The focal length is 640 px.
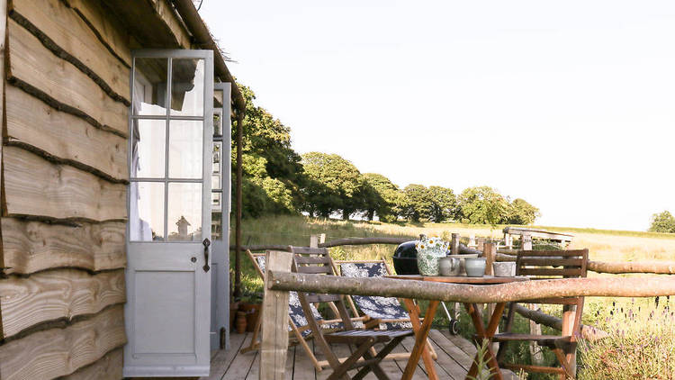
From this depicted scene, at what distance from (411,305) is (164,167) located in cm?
200

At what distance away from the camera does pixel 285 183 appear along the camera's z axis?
30109mm

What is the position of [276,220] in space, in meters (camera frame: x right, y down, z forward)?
(-2.37, 1.18, 24.98)

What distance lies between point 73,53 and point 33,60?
18.2 inches

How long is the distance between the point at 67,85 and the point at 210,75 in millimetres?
1288

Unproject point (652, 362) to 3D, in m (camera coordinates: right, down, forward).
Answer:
(1.70, 0.93, 3.45)

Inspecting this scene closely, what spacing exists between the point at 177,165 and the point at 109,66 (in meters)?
0.82

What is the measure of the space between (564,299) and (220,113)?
3.77 metres

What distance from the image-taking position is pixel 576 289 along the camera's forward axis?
8.43ft

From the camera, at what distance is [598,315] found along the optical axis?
657 centimetres

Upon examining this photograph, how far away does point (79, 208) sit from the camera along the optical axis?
3.47 meters

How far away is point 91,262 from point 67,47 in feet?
3.91

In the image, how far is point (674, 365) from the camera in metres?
3.31

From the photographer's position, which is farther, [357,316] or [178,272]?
[357,316]

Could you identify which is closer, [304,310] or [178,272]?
[304,310]

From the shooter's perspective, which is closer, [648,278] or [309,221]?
[648,278]

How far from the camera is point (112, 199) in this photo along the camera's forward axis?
4.05 metres

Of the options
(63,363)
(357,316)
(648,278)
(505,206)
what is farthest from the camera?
(505,206)

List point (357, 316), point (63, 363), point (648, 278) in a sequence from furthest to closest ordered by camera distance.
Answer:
point (357, 316)
point (63, 363)
point (648, 278)

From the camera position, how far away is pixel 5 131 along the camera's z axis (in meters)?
2.70

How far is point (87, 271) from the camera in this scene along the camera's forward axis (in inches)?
142

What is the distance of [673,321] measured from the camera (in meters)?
3.91

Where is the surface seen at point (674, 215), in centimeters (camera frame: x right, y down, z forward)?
(3116, 237, 5919)
